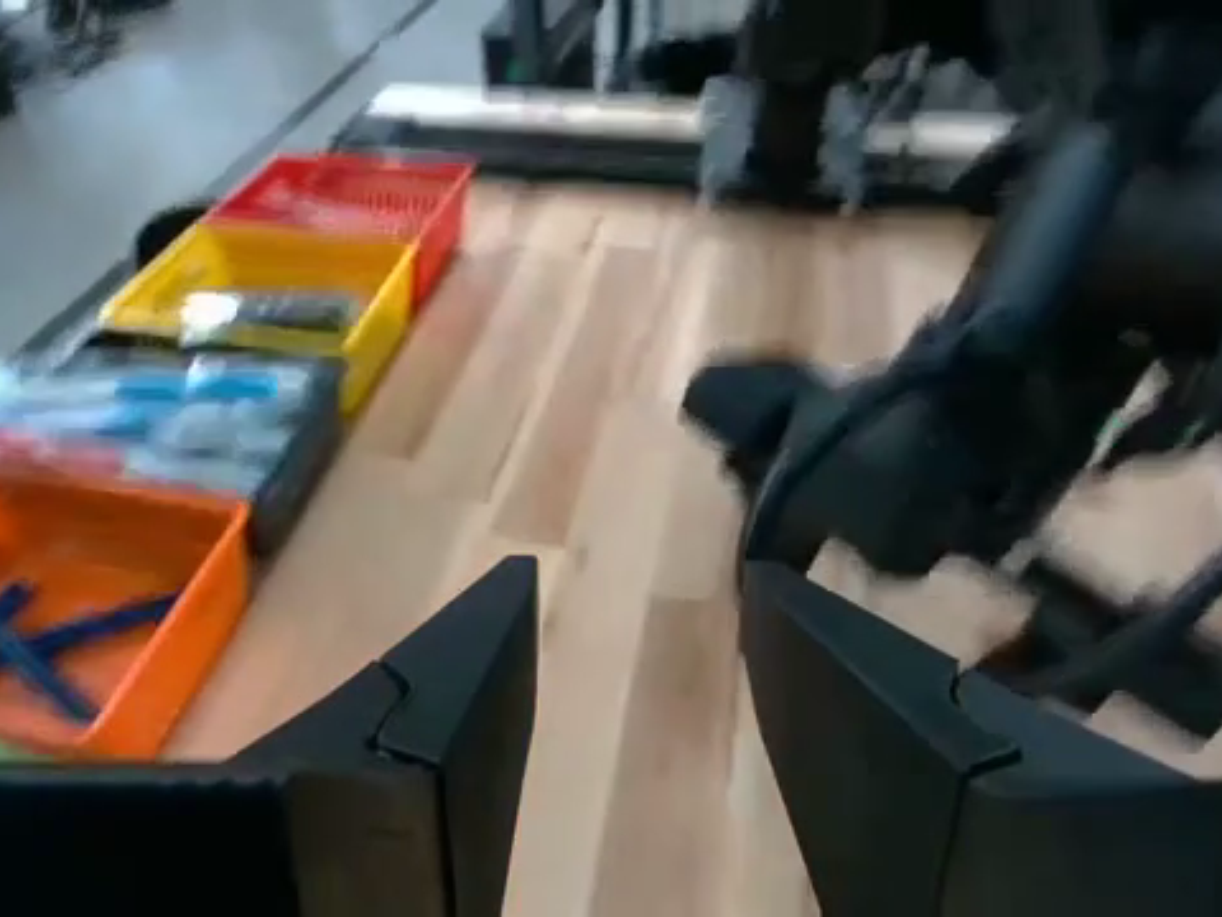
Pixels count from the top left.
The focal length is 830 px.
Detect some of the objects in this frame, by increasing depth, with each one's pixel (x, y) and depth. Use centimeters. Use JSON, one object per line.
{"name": "blue plastic part", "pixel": [128, 424], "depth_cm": 38.7}
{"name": "blue plastic part", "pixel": [141, 385], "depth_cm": 38.9}
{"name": "blue plastic part", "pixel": [225, 385], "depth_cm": 40.2}
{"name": "black plastic bin", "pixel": [309, 449], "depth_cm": 41.0}
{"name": "clear plastic bag", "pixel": [207, 317], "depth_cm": 44.4}
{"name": "yellow plastic basket", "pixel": [210, 255], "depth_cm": 53.1}
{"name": "red plastic basket", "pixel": [421, 202], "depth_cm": 60.0}

